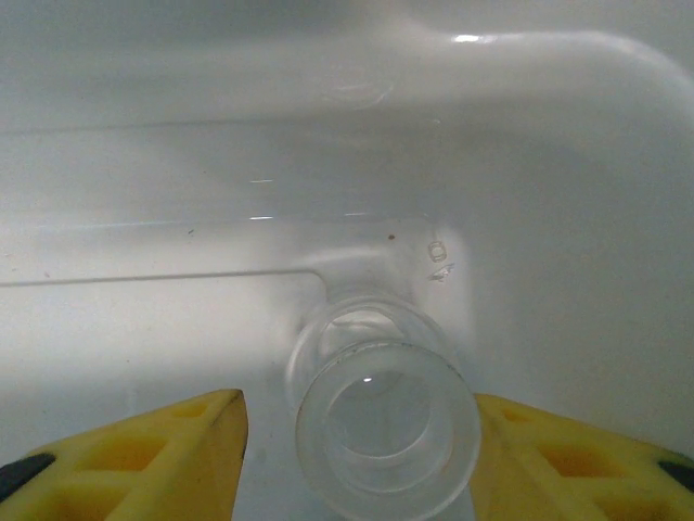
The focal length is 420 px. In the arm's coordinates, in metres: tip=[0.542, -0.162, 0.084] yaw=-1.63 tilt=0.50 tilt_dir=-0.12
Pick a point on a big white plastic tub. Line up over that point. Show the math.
Big white plastic tub: pixel (215, 163)
Going straight down, the gripper lands at: (348, 359)
Gap right in the image ≈ -0.050 m
Gap up in the image ≈ 0.071 m
Image right, in the arm's axes = (cos(yaw), sin(yaw)) = (cos(-1.63), sin(-1.63)) = (-0.059, -0.998)
Image up, in the arm's axes = (-sin(yaw), cos(yaw)) = (0.998, -0.059)
Move = gap right × image right + gap up × image up = -0.050 × (-0.059, -0.998) + 0.071 × (0.998, -0.059) = (0.074, 0.046) m
Goal = tip + move = (0.542, -0.162) + (0.074, 0.046) = (0.616, -0.116) m
Length of the move = √(0.074² + 0.046²) = 0.087 m
Lined up before moving (within 0.02 m)? 0.087 ≥ 0.02, so no
